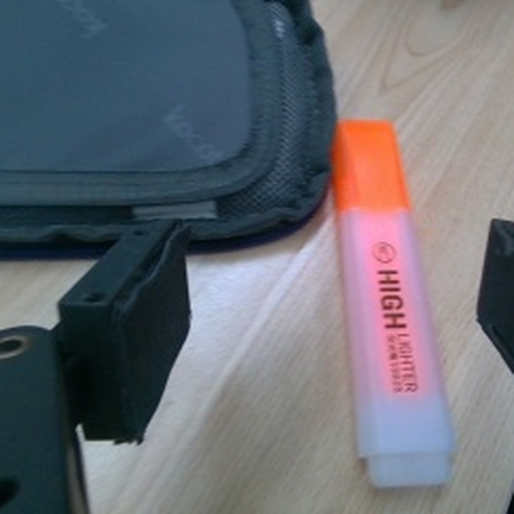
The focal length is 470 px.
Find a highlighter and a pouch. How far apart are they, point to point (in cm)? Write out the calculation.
Highlighter: at (405, 431), depth ≈ 12.5 cm
Pouch: at (65, 121), depth ≈ 15.1 cm
Offset across the image ≈ 14.0 cm
Depth offset = 15.1 - 12.5 = 2.6 cm
Straight-line distance = √(offset across the image² + depth offset²) = √(14.0² + 2.6²) = 14.2 cm
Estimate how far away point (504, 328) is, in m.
0.10
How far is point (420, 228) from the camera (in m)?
0.17
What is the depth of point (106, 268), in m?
0.08
